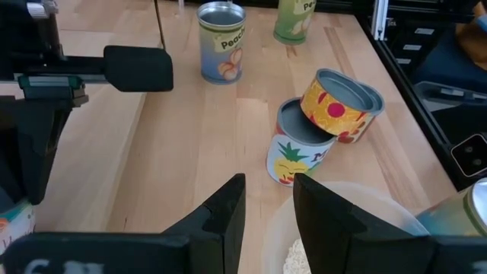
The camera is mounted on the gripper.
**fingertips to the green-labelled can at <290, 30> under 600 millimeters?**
yep

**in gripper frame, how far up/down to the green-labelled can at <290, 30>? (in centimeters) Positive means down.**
-9.1

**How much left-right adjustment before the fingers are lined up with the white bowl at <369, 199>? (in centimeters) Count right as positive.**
11.3

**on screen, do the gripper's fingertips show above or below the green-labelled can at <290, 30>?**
below

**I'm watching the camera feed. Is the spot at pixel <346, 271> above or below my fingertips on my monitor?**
below

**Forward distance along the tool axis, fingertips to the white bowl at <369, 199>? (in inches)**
4.5

